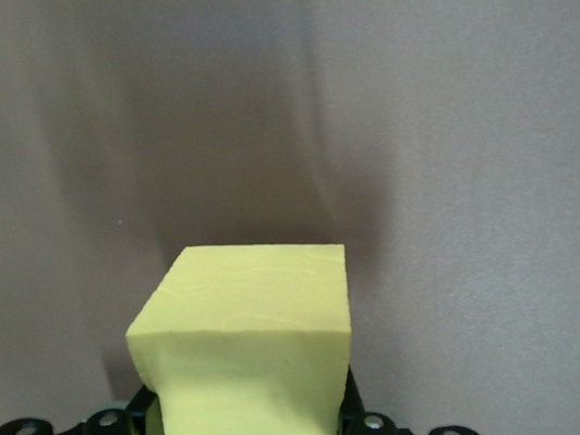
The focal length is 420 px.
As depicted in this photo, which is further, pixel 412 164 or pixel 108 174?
pixel 108 174

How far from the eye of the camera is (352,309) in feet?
0.602

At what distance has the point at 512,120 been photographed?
0.155 metres

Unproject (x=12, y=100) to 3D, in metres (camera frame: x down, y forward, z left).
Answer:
(-0.052, 0.186, 0.123)

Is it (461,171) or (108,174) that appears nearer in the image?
(461,171)

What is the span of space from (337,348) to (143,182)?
0.116 m

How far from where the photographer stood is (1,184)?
0.198 metres

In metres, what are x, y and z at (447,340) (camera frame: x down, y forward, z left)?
(0.053, 0.180, -0.068)

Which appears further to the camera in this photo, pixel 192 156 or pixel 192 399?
pixel 192 156

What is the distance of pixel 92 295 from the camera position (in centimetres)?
20.5

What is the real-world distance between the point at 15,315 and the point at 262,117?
6.65 inches

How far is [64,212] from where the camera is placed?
0.642 feet

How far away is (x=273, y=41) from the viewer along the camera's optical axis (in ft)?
0.531

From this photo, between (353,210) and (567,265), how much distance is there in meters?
0.085

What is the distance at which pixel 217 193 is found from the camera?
18.1cm

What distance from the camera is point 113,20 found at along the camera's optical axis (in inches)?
6.68

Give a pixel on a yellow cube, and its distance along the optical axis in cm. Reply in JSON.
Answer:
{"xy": [249, 358], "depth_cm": 11.9}

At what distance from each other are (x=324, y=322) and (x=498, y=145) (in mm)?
97
